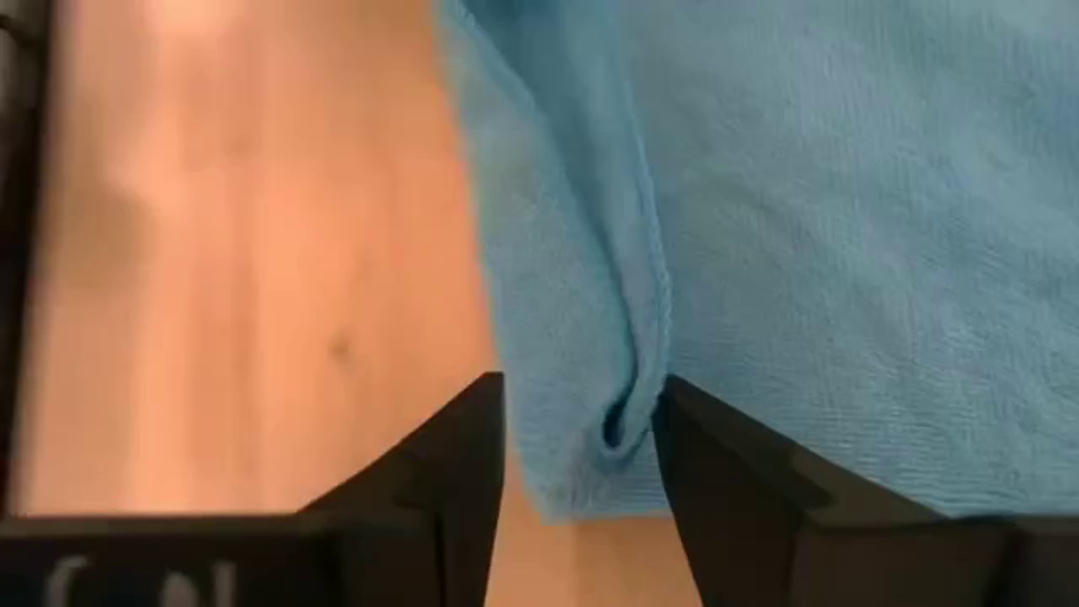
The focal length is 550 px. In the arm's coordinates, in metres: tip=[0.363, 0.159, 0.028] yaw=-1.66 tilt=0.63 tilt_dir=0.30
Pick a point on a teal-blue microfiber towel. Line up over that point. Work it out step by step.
Teal-blue microfiber towel: at (778, 169)
Spot straight below the gripper: (609, 396)
Error right in the image ≈ 0.044 m
Error up in the image ≈ 0.058 m
Image right, in the arm's axes = (cos(yaw), sin(yaw)) = (cos(-1.66), sin(-1.66)) = (-0.089, -0.996)
Image up, in the arm's axes = (-sin(yaw), cos(yaw)) = (0.996, -0.089)
Move = error right * image right + error up * image up = 0.044 * (-0.089, -0.996) + 0.058 * (0.996, -0.089) = (0.054, -0.049) m
New position = tip + move = (0.363, 0.159) + (0.054, -0.049) = (0.417, 0.110) m
Length of the move = sqrt(0.054^2 + (-0.049)^2) = 0.073 m
Lined up already (within 0.02 m)? 0.073 >= 0.02, so no
